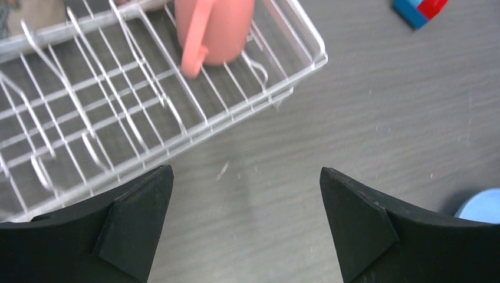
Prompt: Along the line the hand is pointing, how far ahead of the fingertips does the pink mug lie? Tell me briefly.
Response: About 15.0 cm along the axis.

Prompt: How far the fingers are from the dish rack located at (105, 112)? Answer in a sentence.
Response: It's 22.0 cm.

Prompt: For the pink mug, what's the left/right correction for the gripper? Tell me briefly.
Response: 2.9 cm to the left, approximately.

